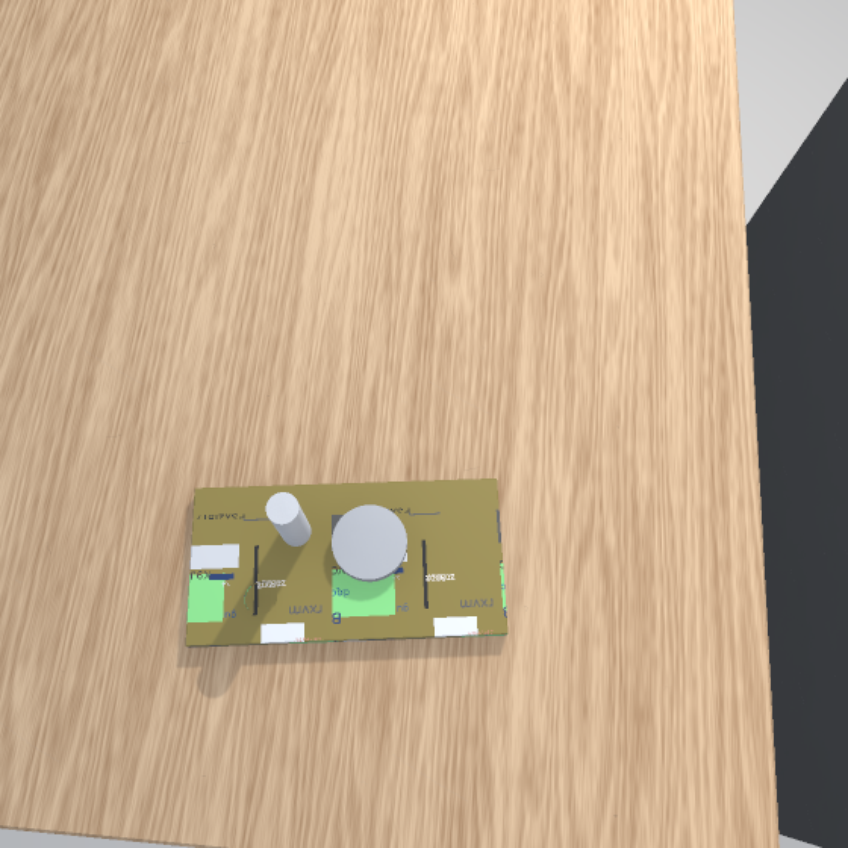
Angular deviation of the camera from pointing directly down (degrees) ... 20
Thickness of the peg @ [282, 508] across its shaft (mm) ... 19
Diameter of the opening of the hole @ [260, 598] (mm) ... 21
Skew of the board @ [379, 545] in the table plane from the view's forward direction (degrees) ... 85
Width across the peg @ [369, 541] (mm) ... 48
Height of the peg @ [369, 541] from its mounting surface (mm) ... 10
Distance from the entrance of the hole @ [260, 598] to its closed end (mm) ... 4
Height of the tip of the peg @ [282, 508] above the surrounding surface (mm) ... 63
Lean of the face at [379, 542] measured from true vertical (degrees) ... 90
